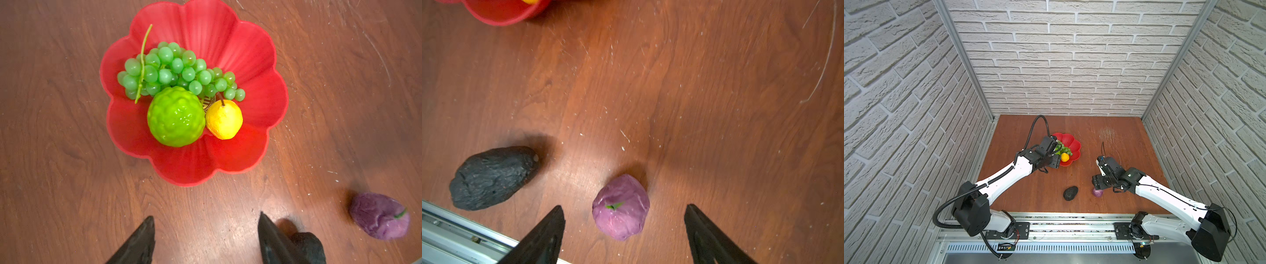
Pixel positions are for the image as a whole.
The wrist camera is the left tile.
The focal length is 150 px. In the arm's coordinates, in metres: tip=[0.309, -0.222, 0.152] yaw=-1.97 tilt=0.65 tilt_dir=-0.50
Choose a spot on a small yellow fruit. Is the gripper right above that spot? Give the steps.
Small yellow fruit: pixel (224, 120)
Where the gripper would land: (200, 187)
Offset right in the image ≈ 0.031 m
Offset up in the image ≈ 0.088 m
Image right, in the arm's axes = (cos(yaw), sin(yaw)) = (cos(-1.97), sin(-1.97)) = (-0.389, -0.921)
Image up, in the arm's axes = (-sin(yaw), cos(yaw)) = (0.921, -0.389)
Move = offset right × image right + offset up × image up = 0.031 × (-0.389, -0.921) + 0.088 × (0.921, -0.389) = (0.069, -0.063) m
Target = tip + move = (0.309, -0.222) + (0.069, -0.063) = (0.378, -0.285) m
Distance to move = √(0.069² + (-0.063)²) = 0.093 m
Lined up (within 0.02 m)? 0.093 ≥ 0.02, so no
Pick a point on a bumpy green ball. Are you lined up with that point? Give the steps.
Bumpy green ball: pixel (176, 116)
Where the gripper would land: (200, 187)
Offset right in the image ≈ -0.031 m
Offset up in the image ≈ 0.086 m
Image right, in the arm's axes = (cos(yaw), sin(yaw)) = (cos(-1.97), sin(-1.97)) = (-0.389, -0.921)
Image up, in the arm's axes = (-sin(yaw), cos(yaw)) = (0.921, -0.389)
Move = offset right × image right + offset up × image up = -0.031 × (-0.389, -0.921) + 0.086 × (0.921, -0.389) = (0.091, -0.005) m
Target = tip + move = (0.309, -0.222) + (0.091, -0.005) = (0.400, -0.227) m
Distance to move = √(0.091² + (-0.005)²) = 0.091 m
Lined up (within 0.02 m)? 0.091 ≥ 0.02, so no
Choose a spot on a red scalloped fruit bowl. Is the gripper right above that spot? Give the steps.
Red scalloped fruit bowl: pixel (205, 24)
Where the gripper would land: (200, 187)
Offset right in the image ≈ 0.008 m
Offset up in the image ≈ 0.246 m
Image right, in the arm's axes = (cos(yaw), sin(yaw)) = (cos(-1.97), sin(-1.97)) = (-0.389, -0.921)
Image up, in the arm's axes = (-sin(yaw), cos(yaw)) = (0.921, -0.389)
Move = offset right × image right + offset up × image up = 0.008 × (-0.389, -0.921) + 0.246 × (0.921, -0.389) = (0.223, -0.103) m
Target = tip + move = (0.309, -0.222) + (0.223, -0.103) = (0.532, -0.325) m
Distance to move = √(0.223² + (-0.103)²) = 0.246 m
Lined up (within 0.02 m)? 0.246 ≥ 0.02, so no
